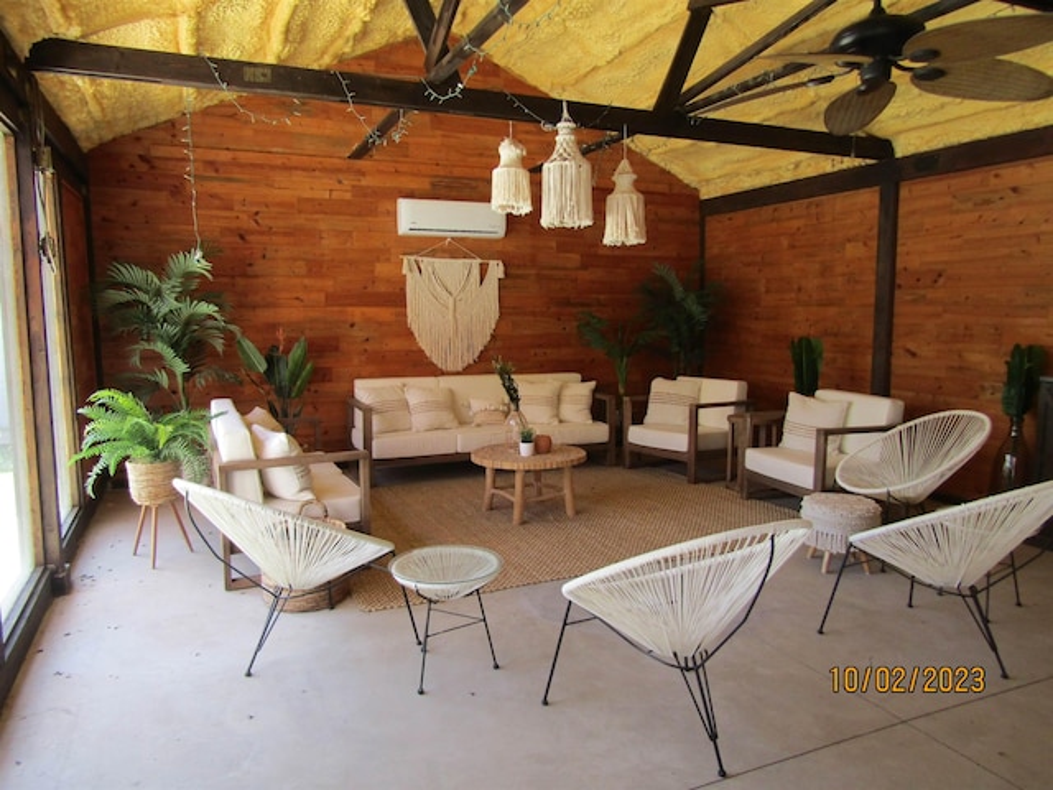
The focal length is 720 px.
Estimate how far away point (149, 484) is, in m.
3.76
